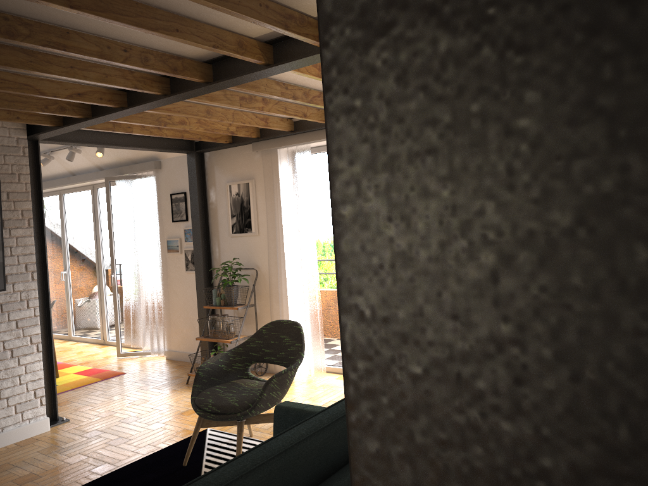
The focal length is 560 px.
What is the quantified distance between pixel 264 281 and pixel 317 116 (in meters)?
1.86

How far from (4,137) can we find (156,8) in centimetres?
260

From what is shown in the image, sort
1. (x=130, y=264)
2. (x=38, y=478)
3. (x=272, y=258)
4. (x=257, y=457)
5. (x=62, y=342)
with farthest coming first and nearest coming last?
(x=62, y=342), (x=130, y=264), (x=272, y=258), (x=38, y=478), (x=257, y=457)

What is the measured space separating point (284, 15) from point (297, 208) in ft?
9.88

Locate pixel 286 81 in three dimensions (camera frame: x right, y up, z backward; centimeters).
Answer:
(-26, 96, -391)

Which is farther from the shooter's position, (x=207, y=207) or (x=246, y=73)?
(x=207, y=207)

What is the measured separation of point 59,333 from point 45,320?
436cm

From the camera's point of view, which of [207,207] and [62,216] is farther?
[62,216]

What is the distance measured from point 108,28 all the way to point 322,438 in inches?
82.0

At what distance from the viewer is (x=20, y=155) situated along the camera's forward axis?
14.6 ft

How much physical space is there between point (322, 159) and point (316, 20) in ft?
9.35

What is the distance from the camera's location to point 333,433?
2.08 meters

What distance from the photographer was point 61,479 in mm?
3545

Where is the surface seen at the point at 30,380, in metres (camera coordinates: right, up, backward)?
(-2.30, -1.26, -4.39)

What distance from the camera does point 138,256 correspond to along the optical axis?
6868 millimetres

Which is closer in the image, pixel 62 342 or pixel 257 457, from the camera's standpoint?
pixel 257 457

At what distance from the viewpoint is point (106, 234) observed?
777 centimetres

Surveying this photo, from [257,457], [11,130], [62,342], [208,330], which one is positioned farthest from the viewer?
[62,342]

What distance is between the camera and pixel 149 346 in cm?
681

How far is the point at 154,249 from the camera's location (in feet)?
21.9

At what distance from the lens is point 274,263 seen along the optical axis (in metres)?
5.62

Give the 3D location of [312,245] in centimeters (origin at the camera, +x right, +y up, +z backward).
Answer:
(-11, -25, -536)

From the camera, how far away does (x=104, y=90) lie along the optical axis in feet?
12.1
